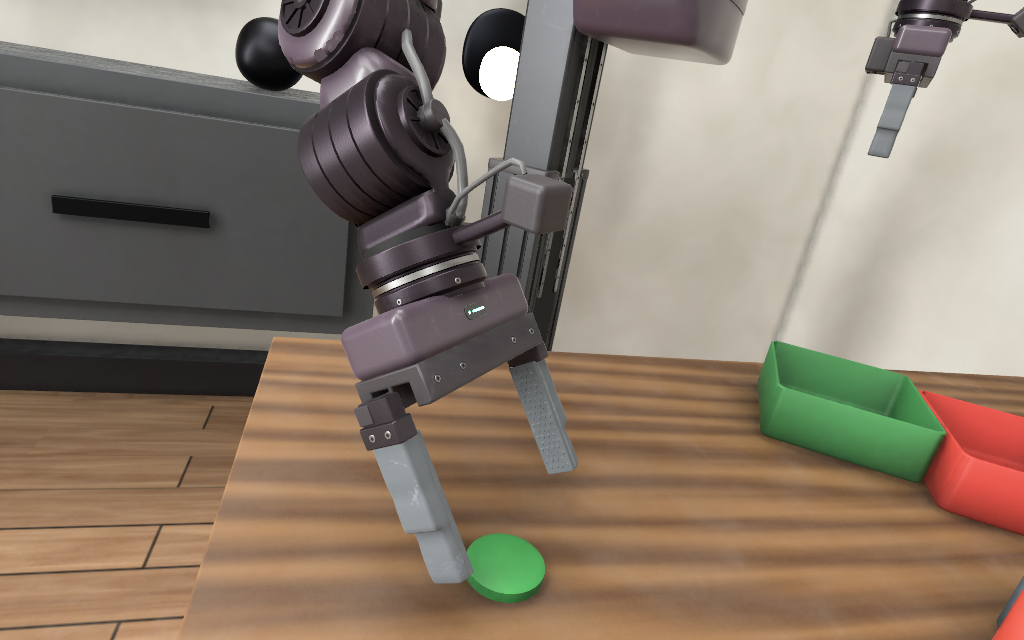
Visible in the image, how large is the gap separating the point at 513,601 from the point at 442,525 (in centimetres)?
6.6

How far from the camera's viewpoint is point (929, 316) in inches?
69.80

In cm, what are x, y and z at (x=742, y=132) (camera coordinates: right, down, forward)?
(78.5, -63.9, 201.1)

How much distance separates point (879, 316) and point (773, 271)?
0.420m

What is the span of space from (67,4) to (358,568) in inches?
70.54

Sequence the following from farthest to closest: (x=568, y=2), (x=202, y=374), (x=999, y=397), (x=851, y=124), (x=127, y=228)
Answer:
1. (x=851, y=124)
2. (x=202, y=374)
3. (x=127, y=228)
4. (x=568, y=2)
5. (x=999, y=397)

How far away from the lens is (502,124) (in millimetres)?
1817

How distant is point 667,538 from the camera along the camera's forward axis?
14.64 inches

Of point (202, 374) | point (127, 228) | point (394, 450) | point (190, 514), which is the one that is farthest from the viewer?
point (202, 374)

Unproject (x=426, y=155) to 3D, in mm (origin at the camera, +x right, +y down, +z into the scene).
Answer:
(-44, -85, 304)

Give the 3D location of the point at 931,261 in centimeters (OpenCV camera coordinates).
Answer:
(126.4, -17.6, 177.8)

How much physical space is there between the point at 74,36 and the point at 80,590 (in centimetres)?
131.6

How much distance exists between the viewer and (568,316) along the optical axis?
6.988 ft

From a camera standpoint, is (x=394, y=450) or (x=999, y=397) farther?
(x=999, y=397)

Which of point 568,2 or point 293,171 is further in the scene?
point 293,171

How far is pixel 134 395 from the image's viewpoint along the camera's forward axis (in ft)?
5.827

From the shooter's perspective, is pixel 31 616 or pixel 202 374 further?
pixel 202 374

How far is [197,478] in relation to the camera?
1487 millimetres

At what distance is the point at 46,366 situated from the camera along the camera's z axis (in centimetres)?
169.6

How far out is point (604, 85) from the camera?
1.843 m

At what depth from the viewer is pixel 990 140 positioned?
5.368 feet

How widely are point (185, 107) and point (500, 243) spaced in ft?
1.934

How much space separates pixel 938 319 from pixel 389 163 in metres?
1.966
